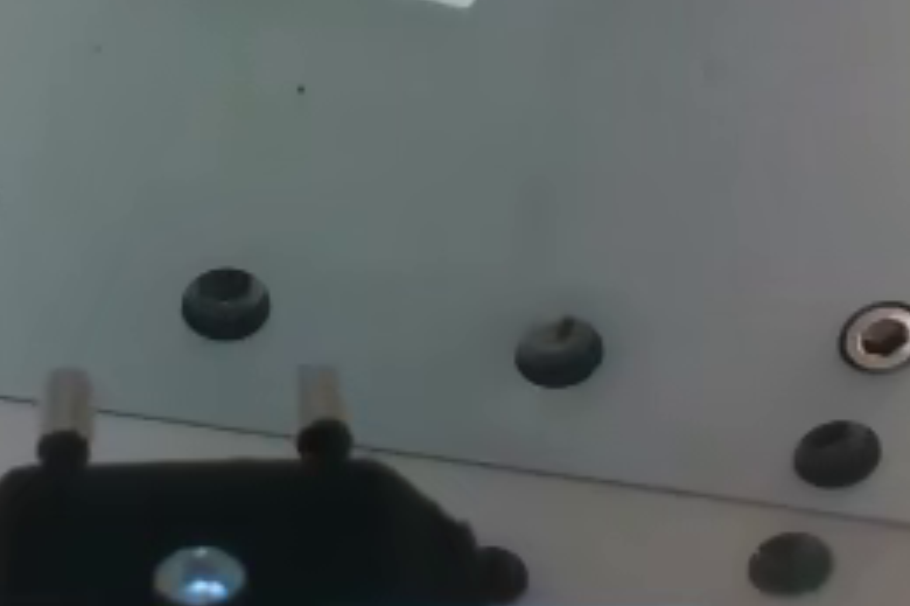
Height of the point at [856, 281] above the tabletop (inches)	0
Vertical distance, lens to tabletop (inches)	14
